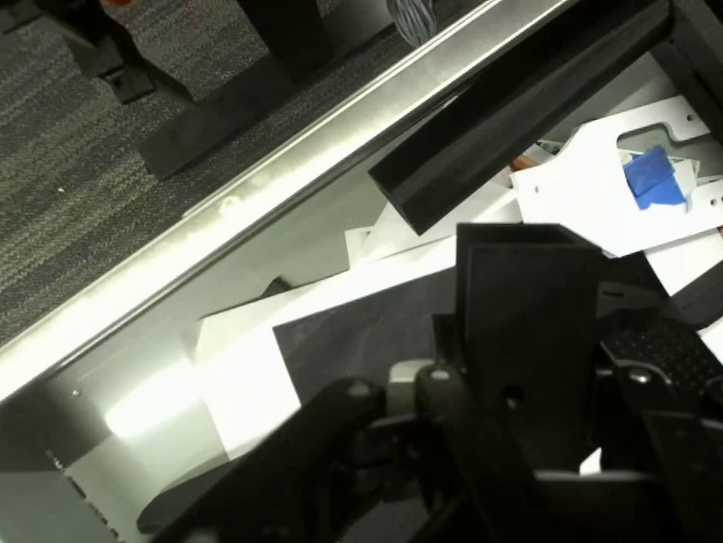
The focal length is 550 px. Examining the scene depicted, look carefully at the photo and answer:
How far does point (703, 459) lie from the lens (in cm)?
8.7

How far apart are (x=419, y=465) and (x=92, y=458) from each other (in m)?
0.254

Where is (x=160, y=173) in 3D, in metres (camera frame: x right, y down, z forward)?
(-0.338, -0.166, 0.968)

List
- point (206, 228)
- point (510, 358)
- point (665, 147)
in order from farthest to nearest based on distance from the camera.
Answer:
point (665, 147), point (206, 228), point (510, 358)

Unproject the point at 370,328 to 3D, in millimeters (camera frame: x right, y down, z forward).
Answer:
(5, 30, 293)

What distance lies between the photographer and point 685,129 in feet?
0.874

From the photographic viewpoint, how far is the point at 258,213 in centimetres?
21.9

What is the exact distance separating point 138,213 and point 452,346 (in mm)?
984

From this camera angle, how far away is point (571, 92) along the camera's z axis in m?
0.241

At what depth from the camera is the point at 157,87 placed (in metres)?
0.352

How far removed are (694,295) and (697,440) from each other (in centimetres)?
20.9

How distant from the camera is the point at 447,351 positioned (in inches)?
5.60

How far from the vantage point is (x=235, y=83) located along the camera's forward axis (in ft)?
3.075

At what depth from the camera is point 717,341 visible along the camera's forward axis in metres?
0.291

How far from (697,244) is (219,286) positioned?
0.252 meters

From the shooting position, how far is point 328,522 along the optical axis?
108 mm

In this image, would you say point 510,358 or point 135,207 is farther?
point 135,207

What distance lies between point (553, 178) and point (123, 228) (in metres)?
0.926

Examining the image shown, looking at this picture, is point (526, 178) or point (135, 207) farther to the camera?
point (135, 207)

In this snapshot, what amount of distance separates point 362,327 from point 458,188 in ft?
0.295

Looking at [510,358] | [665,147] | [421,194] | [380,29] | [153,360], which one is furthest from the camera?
[380,29]

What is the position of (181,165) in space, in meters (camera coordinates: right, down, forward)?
(-0.302, -0.179, 0.963)
